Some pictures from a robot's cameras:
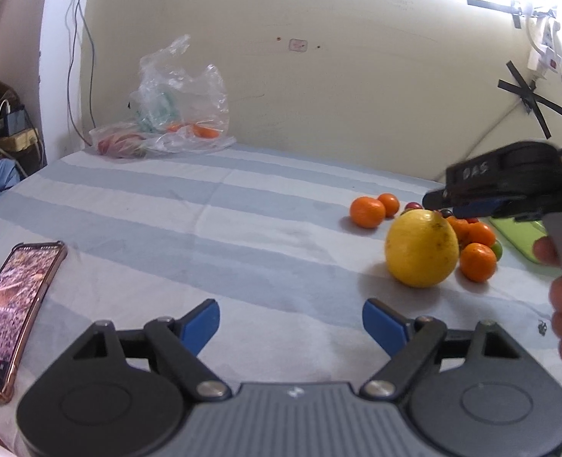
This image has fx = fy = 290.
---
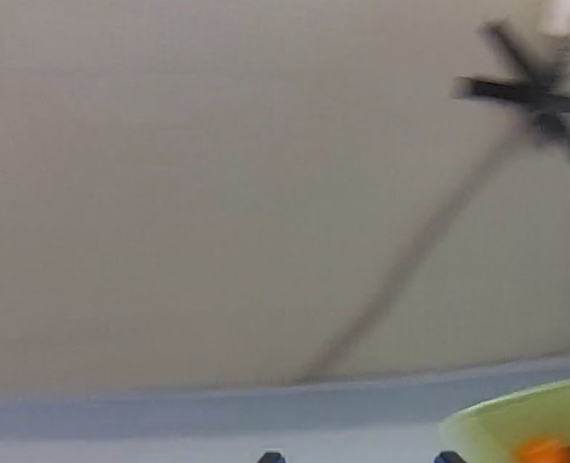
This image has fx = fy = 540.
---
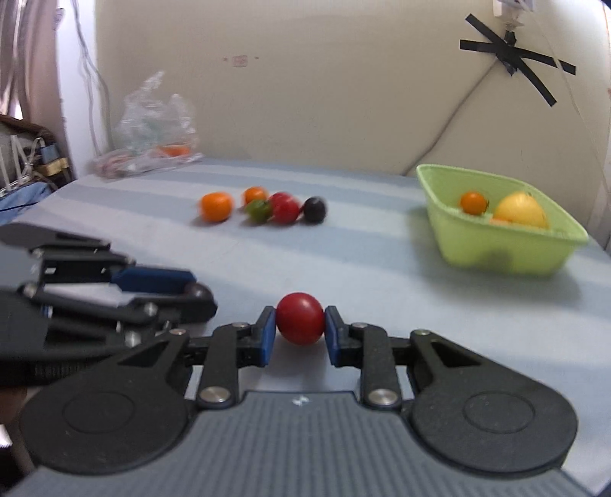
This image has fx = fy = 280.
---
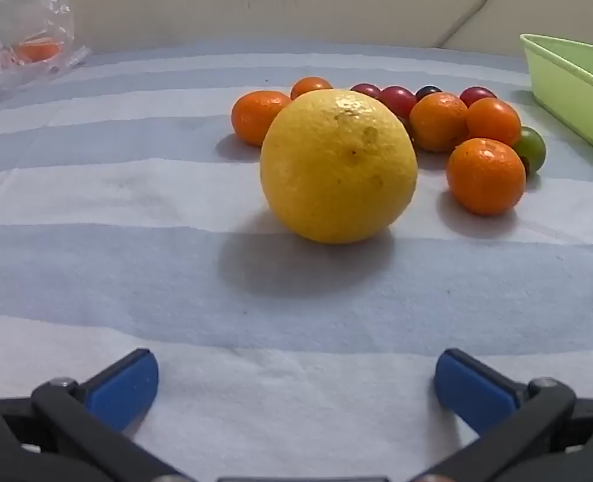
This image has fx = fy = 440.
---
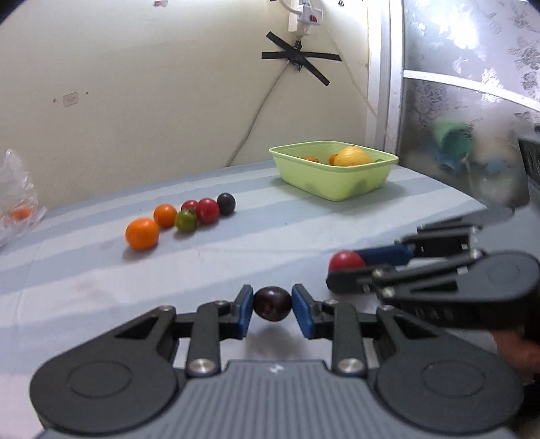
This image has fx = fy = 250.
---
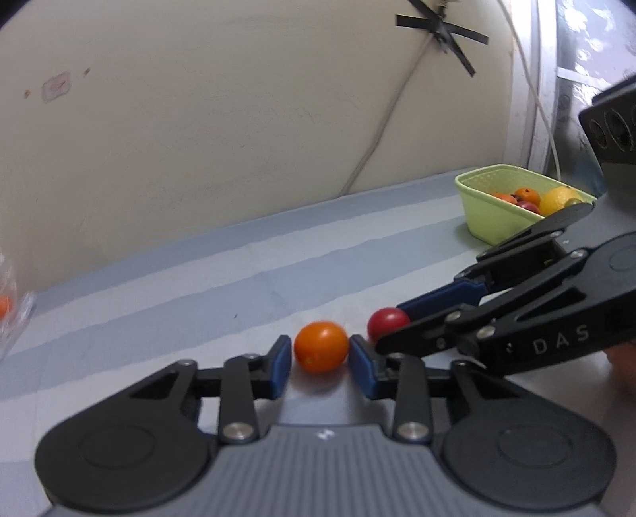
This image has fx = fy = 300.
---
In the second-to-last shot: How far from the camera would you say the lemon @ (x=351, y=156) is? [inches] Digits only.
14.2
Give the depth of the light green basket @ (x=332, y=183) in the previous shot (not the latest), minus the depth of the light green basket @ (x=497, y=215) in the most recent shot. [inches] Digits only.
3.7
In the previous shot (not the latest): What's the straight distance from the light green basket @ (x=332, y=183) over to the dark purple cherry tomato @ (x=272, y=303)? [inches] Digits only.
8.7
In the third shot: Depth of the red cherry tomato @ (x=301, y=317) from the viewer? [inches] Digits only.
5.2
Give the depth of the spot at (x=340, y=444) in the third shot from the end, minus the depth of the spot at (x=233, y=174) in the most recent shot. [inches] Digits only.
-7.1
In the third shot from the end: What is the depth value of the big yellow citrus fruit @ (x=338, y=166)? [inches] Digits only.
6.3
